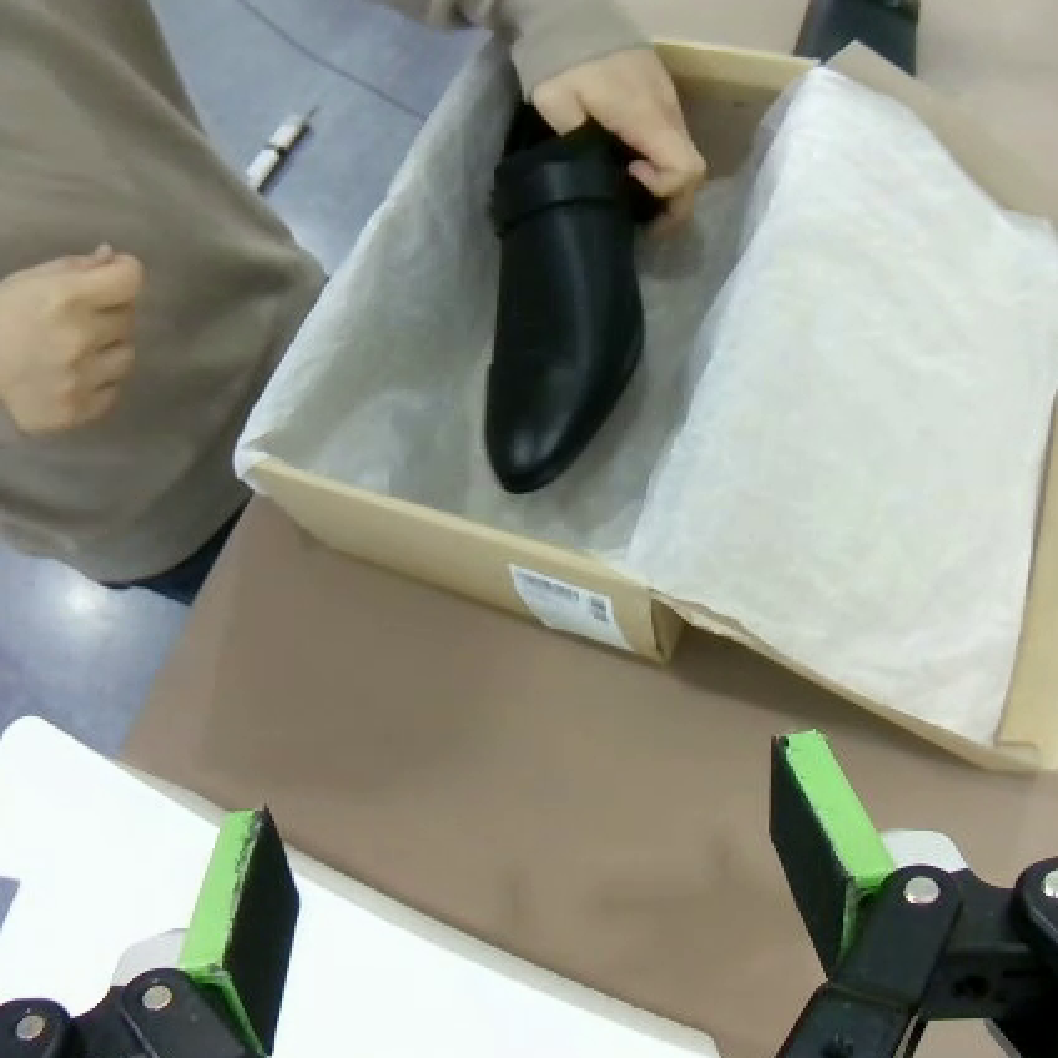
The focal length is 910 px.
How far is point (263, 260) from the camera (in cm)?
64.9
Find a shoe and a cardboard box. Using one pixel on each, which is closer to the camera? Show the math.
Shoe: at (567, 200), depth ≈ 46.8 cm
Cardboard box: at (517, 575), depth ≈ 41.2 cm
Compare the depths: 41.2 < 46.8
Closer: cardboard box
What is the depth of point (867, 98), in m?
0.439
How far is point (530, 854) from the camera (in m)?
0.435
